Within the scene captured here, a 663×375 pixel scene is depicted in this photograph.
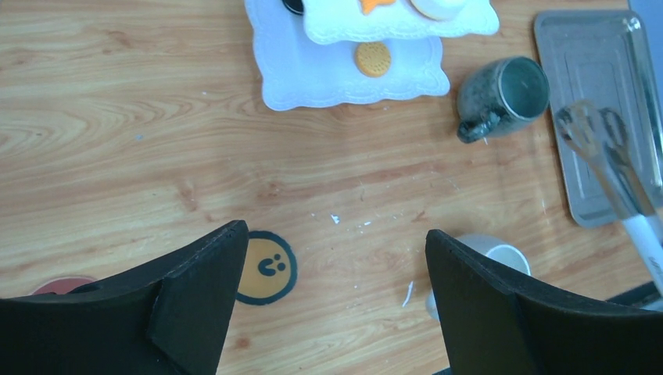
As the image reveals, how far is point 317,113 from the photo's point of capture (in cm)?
41.4

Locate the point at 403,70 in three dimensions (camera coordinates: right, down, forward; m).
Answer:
(0.087, -0.160, 0.447)

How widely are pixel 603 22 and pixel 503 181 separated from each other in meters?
0.367

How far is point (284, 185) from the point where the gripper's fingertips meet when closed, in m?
0.255

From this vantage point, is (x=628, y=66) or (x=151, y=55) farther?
(x=628, y=66)

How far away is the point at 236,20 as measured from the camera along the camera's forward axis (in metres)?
0.392

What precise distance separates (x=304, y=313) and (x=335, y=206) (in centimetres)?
13.1

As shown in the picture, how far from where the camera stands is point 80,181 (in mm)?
334

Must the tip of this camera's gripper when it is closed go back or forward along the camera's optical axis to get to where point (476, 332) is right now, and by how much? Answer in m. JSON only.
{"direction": "back", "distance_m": 0.057}

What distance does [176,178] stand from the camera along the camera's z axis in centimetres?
36.1

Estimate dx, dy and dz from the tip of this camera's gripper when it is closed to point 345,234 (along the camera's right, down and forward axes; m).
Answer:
(0.010, 0.035, 0.264)

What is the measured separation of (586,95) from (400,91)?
0.357m

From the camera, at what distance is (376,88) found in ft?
1.405

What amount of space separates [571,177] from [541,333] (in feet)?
1.877

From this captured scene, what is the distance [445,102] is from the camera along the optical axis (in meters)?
0.470

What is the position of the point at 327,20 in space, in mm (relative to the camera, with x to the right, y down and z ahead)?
(-8, -140, 277)

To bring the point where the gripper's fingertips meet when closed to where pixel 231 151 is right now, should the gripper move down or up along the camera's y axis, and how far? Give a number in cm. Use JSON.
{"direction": "up", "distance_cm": 6.3}

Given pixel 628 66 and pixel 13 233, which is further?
pixel 628 66

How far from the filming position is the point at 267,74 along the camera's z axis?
37.9 cm

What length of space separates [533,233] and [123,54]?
1.906 ft

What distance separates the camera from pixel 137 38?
35.9 cm

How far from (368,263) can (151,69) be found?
33.2 centimetres

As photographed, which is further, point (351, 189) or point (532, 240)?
point (532, 240)

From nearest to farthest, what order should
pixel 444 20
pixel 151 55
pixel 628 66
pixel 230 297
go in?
1. pixel 230 297
2. pixel 444 20
3. pixel 151 55
4. pixel 628 66

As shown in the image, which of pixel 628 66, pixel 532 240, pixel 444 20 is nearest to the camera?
pixel 444 20

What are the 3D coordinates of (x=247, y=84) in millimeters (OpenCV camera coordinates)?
(-104, -123, 390)

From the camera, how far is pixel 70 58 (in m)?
0.339
